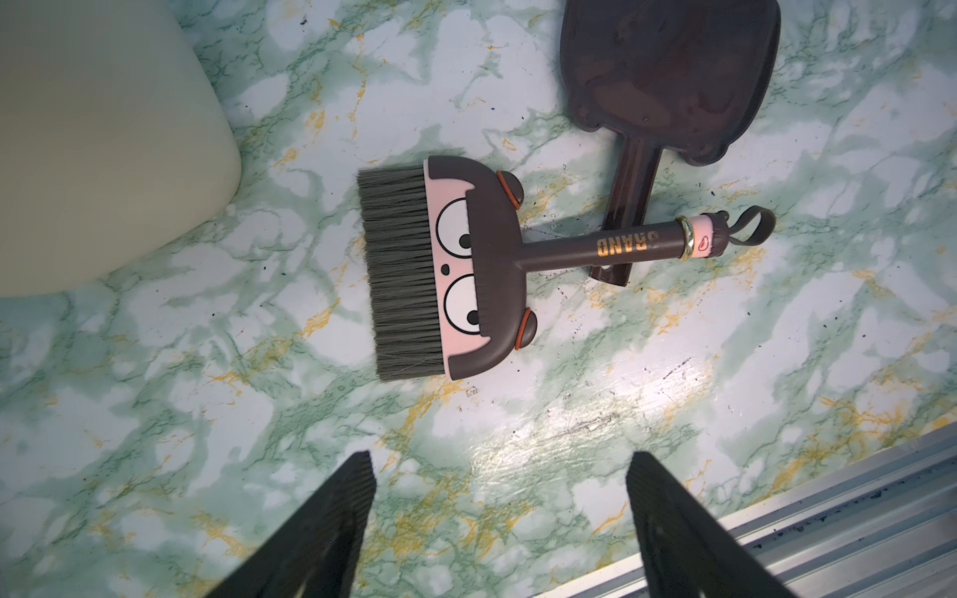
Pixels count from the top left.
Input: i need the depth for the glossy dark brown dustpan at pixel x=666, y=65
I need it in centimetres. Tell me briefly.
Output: Looks like 26.2 centimeters.
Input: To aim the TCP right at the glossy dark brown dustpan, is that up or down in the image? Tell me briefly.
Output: Go up.
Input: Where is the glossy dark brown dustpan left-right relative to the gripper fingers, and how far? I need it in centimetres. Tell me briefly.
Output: Something like 13.5 centimeters right.
